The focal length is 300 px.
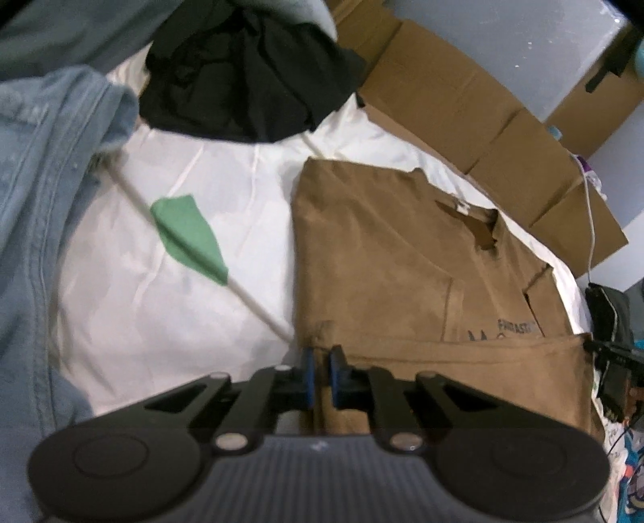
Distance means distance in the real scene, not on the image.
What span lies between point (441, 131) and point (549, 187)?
29.0 centimetres

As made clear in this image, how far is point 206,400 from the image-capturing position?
75 millimetres

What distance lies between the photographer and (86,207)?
0.167 metres

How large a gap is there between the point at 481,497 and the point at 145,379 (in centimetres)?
15.7

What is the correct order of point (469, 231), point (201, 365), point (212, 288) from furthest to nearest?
point (469, 231) → point (212, 288) → point (201, 365)

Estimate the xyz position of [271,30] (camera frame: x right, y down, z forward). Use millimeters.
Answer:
(-47, -304, 269)

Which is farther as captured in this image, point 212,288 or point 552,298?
point 552,298

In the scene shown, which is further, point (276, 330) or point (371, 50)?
point (371, 50)

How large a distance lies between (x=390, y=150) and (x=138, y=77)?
340mm

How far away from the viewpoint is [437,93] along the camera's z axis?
52.0 centimetres

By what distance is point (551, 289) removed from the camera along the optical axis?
0.403 meters

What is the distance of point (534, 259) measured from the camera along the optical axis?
423 mm

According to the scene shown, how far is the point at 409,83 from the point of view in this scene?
0.535 m

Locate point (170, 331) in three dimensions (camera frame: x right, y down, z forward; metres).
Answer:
(-0.079, 0.030, 0.156)

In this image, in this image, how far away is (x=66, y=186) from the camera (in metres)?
0.128

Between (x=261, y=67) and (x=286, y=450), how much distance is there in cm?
33.8

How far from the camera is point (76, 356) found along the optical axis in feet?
0.410
